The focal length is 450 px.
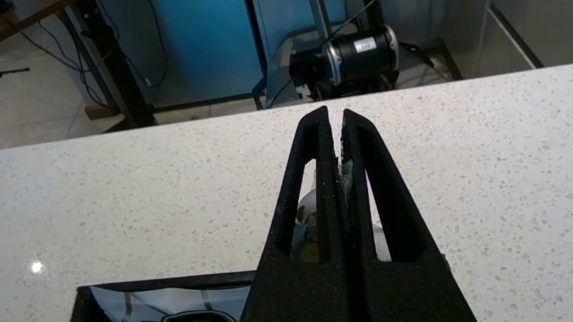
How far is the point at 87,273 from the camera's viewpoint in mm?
327

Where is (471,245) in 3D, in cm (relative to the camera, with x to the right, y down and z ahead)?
(12.3, 5.6, 29.3)

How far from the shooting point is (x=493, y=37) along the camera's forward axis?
1.212 meters

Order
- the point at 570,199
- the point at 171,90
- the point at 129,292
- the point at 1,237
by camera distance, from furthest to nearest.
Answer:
the point at 171,90 > the point at 1,237 > the point at 570,199 > the point at 129,292

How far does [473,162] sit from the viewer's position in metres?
0.339

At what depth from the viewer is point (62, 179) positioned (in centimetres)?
40.2

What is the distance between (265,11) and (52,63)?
1.200 metres

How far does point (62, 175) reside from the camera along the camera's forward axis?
1.329ft

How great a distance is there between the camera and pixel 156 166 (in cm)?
39.3

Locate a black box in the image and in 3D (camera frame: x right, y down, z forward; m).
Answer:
(160, 320), at (-0.056, 0.071, 0.201)

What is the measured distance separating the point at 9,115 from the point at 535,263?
2.145 m

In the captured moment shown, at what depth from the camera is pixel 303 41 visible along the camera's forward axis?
159.4 centimetres

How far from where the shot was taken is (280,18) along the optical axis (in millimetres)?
1536

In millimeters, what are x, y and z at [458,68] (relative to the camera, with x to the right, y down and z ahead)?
(613, -329, 1559)

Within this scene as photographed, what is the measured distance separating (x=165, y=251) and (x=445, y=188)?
0.210 metres

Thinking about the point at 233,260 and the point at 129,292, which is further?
the point at 233,260

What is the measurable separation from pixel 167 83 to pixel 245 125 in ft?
4.442
